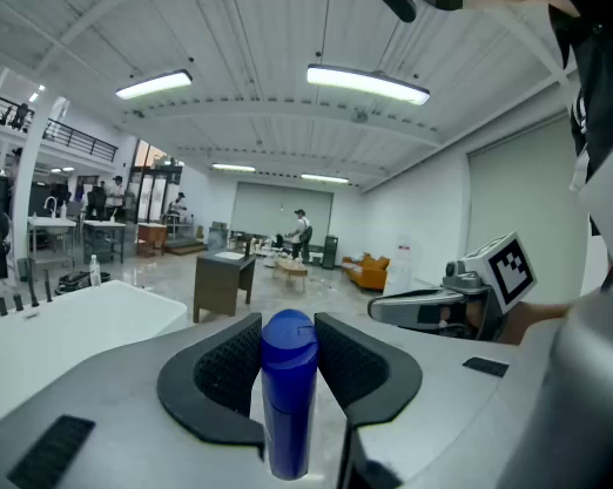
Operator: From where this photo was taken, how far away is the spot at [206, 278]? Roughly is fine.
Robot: 63 inches or so.
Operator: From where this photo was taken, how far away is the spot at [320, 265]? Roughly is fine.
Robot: 231 inches or so.
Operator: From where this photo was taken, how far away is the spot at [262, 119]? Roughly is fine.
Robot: 97 inches or so.
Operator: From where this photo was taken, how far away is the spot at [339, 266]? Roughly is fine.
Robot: 230 inches or so.
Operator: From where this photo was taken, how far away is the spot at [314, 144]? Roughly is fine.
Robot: 131 inches or so.
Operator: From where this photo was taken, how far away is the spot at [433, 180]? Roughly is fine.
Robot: 105 inches or so.
